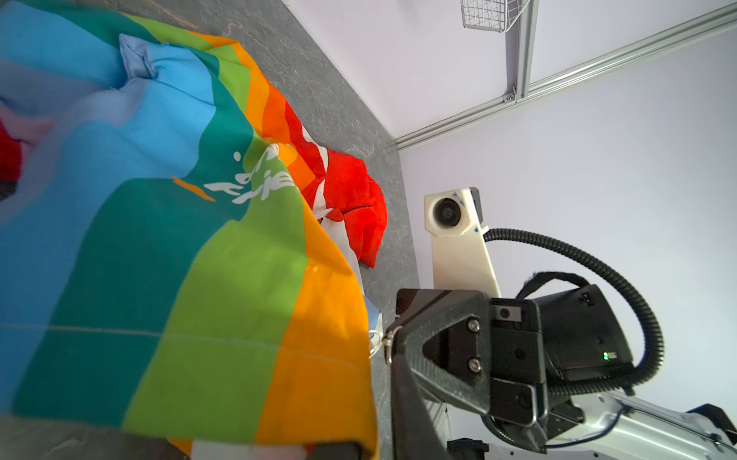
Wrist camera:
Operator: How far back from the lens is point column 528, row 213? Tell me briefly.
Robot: 73.3 centimeters, roughly.
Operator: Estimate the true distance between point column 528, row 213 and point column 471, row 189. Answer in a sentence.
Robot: The distance is about 64.4 centimeters.
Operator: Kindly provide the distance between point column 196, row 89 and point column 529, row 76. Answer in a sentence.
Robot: The distance is about 77.9 centimeters.
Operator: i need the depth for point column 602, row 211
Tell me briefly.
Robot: 66.8 centimeters.
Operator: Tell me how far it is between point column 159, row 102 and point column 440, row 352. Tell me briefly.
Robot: Roughly 23.3 centimeters in a straight line.
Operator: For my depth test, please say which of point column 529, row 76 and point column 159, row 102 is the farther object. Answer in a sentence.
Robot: That would be point column 529, row 76.
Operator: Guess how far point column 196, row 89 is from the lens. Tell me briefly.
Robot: Somewhere near 18.9 centimeters.
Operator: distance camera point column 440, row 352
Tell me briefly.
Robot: Close to 16.7 centimeters.
